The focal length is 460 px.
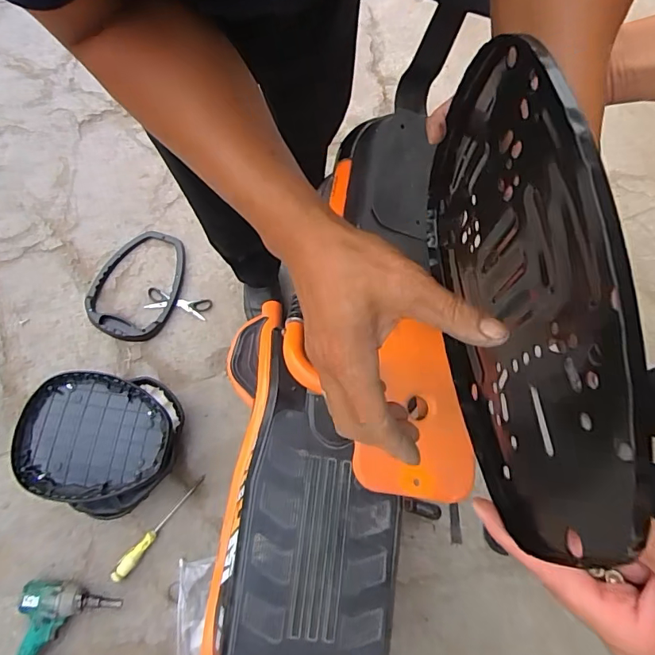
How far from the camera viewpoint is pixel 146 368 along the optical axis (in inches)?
43.81

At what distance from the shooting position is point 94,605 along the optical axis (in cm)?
97.9

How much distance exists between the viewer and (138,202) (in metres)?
1.224

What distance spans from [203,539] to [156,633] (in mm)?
177

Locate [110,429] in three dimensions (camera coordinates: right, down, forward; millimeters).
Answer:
(-459, 206, 982)

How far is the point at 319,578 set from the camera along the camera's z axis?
78.9 cm

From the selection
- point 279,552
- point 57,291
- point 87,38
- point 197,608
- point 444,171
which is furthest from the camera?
point 57,291

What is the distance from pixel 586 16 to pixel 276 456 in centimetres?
70.7

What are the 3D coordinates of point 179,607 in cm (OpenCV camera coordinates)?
(-30.7, 55.1, 101.7)

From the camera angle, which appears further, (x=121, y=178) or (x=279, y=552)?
(x=121, y=178)

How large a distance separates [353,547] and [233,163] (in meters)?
0.691

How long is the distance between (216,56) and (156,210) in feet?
3.334

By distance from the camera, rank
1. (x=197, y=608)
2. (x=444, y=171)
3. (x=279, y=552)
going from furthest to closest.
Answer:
(x=197, y=608), (x=279, y=552), (x=444, y=171)

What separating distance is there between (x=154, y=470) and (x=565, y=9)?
0.985m

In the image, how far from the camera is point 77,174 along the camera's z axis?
122.3 cm

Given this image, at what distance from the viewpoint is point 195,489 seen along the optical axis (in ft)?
3.545

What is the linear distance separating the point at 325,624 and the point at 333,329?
2.172ft

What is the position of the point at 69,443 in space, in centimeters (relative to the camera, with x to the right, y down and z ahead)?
(-53.8, 23.1, 96.6)

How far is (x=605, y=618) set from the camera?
282 mm

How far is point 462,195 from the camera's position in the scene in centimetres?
37.3

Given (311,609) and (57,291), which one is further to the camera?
(57,291)

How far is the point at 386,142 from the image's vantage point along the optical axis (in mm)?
634

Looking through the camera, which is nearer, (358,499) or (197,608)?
(358,499)
